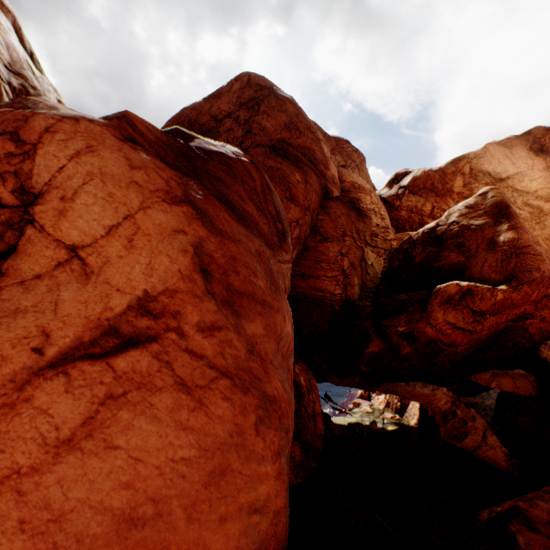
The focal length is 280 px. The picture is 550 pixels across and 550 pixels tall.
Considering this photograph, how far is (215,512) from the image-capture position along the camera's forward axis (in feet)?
19.1

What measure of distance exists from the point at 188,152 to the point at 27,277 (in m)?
6.82

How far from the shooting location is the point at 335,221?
22.7 m

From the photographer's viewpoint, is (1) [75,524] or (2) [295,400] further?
(2) [295,400]

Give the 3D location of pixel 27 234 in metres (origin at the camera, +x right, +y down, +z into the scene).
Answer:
(-5.71, -0.94, 6.33)

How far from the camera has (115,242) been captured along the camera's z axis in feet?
22.5

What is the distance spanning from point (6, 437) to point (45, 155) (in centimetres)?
636

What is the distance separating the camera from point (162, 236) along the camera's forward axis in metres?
7.38

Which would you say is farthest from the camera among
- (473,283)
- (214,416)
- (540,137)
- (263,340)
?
(540,137)

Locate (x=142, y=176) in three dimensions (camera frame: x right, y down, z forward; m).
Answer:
(-3.81, -2.82, 7.89)

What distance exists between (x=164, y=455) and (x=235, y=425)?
1.68 m

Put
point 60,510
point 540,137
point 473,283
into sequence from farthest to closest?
point 540,137 → point 473,283 → point 60,510

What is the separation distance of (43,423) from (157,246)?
4.22 meters

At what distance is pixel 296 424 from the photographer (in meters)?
14.8

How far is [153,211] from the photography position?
7.60 meters

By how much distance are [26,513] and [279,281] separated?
9.68 meters

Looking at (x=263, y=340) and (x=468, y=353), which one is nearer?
(x=263, y=340)

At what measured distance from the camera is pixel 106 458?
505 centimetres

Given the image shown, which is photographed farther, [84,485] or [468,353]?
[468,353]

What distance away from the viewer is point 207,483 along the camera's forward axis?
588cm

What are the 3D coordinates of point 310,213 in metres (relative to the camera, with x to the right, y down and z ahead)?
(2.80, -4.82, 21.56)

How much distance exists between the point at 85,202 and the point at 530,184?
1407 inches

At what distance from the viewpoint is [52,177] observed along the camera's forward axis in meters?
6.83
